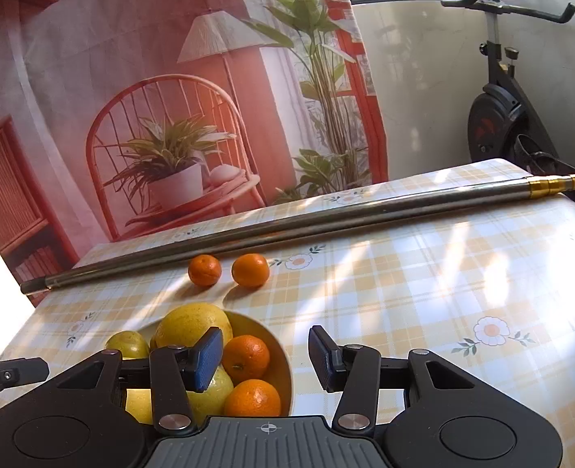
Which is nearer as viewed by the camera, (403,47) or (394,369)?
(394,369)

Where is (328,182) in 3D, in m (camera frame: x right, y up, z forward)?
(0.128, 0.162, 0.947)

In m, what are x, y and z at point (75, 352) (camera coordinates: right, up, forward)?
(-0.261, -0.142, 0.287)

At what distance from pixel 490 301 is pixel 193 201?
69.2 centimetres

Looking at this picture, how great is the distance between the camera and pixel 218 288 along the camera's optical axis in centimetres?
33.5

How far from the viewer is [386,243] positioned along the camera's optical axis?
0.33m

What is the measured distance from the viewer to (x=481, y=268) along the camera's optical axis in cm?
24.7

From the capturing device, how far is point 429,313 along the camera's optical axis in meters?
0.22

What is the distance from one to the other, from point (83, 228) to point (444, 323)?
29.91 inches

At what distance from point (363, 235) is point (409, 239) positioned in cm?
5.7

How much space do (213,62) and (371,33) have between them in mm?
850

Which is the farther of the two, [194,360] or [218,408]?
[218,408]

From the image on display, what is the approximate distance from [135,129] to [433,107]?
1.26 meters

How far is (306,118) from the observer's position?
0.85 m

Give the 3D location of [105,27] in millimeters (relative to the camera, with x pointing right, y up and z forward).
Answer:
(-412, 505, 499)

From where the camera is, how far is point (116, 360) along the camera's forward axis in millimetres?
77

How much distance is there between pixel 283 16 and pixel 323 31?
13.9 centimetres

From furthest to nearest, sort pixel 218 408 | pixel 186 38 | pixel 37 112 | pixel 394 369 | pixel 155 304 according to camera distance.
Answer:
pixel 186 38 → pixel 37 112 → pixel 155 304 → pixel 218 408 → pixel 394 369

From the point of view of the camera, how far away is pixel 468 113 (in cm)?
120.2

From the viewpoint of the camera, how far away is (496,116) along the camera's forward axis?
887mm

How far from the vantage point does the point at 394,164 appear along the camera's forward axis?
1.39 m

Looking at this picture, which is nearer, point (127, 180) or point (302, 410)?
point (302, 410)

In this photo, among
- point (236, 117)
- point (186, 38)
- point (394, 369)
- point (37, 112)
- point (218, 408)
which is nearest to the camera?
point (394, 369)
